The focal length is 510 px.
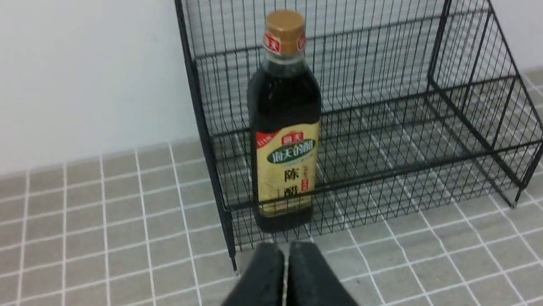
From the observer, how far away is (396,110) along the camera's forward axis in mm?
769

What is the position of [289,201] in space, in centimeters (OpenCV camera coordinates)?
(1.9, 5.1, 53.2)

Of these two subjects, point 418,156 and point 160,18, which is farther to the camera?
point 418,156

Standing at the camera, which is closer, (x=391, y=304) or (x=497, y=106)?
(x=391, y=304)

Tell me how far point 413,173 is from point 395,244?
0.12 m

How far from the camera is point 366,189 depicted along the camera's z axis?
0.66m

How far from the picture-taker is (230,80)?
0.68 metres

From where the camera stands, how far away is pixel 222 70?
0.67 metres

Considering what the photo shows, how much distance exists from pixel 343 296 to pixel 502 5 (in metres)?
0.76

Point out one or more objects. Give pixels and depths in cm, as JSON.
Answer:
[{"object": "rack", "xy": [475, 113], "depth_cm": 75.7}]

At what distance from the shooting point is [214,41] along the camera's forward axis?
2.091 ft

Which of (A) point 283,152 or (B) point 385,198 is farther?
(B) point 385,198

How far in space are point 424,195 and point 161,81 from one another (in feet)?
1.22

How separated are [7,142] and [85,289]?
0.23 m

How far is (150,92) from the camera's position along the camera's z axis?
666 mm

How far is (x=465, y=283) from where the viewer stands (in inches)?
22.12

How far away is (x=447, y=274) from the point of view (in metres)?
0.57

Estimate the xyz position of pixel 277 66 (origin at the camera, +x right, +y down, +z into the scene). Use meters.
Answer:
(0.005, -0.074, 0.433)
